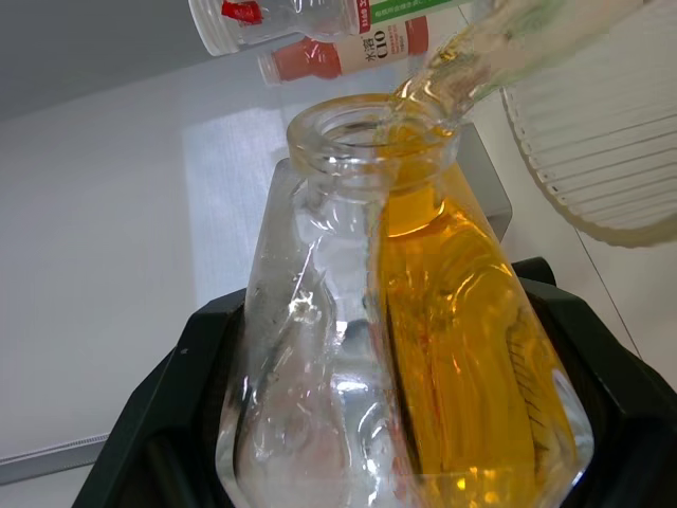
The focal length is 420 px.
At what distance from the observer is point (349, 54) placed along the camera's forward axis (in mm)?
475

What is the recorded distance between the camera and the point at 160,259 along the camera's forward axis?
1.904 ft

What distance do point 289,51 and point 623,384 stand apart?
20.12 inches

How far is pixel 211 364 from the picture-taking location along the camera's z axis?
65mm

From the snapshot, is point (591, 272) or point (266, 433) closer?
point (266, 433)

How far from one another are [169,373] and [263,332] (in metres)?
0.016

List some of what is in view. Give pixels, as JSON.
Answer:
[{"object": "square bottle", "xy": [407, 349]}, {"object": "ribbed glass", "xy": [592, 138]}]

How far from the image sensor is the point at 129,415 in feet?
0.198

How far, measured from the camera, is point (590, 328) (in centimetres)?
6.9

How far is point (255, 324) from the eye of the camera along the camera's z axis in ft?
0.238

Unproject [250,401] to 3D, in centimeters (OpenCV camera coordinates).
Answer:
(-1.4, 2.3, 6.4)

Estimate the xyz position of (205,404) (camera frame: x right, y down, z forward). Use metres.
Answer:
(-0.020, 0.023, 0.062)

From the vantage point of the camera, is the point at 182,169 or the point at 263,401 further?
the point at 182,169

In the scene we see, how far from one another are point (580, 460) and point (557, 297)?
0.090ft

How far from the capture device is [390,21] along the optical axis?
25.2cm

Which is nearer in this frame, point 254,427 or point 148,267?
point 254,427

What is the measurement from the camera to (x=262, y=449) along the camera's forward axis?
0.202 ft
